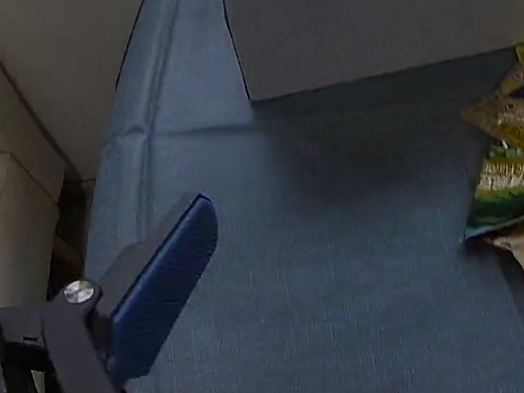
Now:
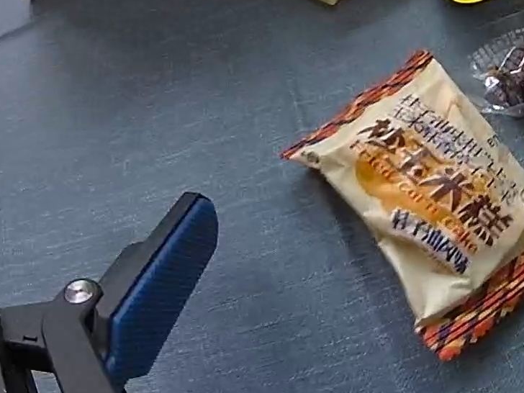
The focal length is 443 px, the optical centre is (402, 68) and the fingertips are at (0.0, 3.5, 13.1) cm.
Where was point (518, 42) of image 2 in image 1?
out of view
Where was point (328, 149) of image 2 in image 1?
[515, 240]
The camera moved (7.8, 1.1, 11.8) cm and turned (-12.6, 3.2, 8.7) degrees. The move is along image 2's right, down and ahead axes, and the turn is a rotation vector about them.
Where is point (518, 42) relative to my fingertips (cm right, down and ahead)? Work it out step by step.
Same point in image 1: out of view, so can't triangulate
Depth by eye ≈ 15.2 cm
Right of the camera = (x − centre x) × depth / focal length = (518 − 402) × 15.2 / 443 = 4.0 cm
Down from the camera = (y − centre y) × depth / focal length = (42 − 68) × 15.2 / 443 = -0.9 cm
Offset = (right, down, depth) − fingertips = (4.0, -0.9, 15.2) − (0.0, 3.5, 13.1) = (4.0, -4.4, 2.1) cm
Would the fingertips close on that exact spot? no
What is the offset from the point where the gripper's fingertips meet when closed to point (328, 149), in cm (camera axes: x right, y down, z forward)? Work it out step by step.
Same point in image 1: (515, 240)
Lens distortion: too large to triangulate
Depth by eye ≈ 12.1 cm
Right of the camera = (x − centre x) × depth / focal length = (328 − 402) × 12.1 / 443 = -2.0 cm
Down from the camera = (y − centre y) × depth / focal length = (149 − 68) × 12.1 / 443 = 2.2 cm
Offset = (right, down, depth) − fingertips = (-2.0, 2.2, 12.1) − (0.0, 3.5, 13.1) = (-2.0, -1.3, -1.0) cm
Would the fingertips close on that exact spot? maybe
